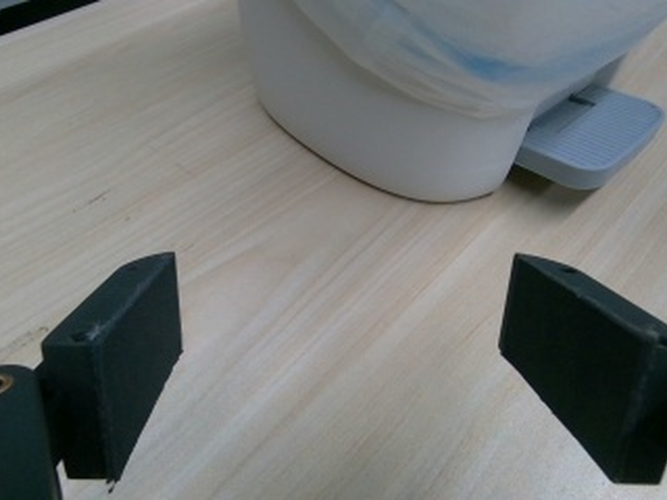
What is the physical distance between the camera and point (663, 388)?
0.069 metres

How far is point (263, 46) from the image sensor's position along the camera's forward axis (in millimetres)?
227

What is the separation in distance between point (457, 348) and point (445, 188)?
0.247 feet

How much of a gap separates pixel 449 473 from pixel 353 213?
0.118m

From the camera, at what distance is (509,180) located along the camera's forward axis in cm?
23.2

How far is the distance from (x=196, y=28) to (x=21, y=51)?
0.140 meters

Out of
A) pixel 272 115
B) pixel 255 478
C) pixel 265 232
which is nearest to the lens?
pixel 255 478

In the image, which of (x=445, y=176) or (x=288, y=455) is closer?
(x=288, y=455)

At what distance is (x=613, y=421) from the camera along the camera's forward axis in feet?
0.241

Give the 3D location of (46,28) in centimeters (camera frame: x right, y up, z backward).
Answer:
(-24.6, 19.1, -36.9)

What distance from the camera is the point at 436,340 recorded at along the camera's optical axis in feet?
0.573

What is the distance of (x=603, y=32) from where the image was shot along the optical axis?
0.152 m

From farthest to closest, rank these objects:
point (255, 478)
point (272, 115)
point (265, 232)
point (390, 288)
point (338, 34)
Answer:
1. point (272, 115)
2. point (265, 232)
3. point (390, 288)
4. point (338, 34)
5. point (255, 478)

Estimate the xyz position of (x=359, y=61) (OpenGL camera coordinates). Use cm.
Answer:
(0.9, 7.0, -16.9)

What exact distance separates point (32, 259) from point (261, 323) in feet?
0.383

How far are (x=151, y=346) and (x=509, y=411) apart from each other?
12.5 centimetres

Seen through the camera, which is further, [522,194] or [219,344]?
[522,194]

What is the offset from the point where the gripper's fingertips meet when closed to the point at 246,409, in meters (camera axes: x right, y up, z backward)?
(-0.032, -0.048, -0.042)

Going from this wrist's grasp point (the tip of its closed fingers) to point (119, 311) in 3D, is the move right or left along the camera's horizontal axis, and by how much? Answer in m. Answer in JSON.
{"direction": "left", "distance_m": 0.036}

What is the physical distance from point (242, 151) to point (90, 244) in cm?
9.4

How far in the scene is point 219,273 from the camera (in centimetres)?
19.5

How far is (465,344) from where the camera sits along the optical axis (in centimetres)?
17.3

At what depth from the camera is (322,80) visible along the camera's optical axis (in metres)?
0.201

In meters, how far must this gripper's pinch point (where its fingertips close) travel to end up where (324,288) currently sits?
0.077

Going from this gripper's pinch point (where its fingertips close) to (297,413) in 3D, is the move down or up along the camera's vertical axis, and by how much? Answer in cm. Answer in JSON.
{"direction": "down", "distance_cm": 4.9}

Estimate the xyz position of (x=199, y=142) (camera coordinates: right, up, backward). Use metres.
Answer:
(-0.078, 0.062, -0.258)
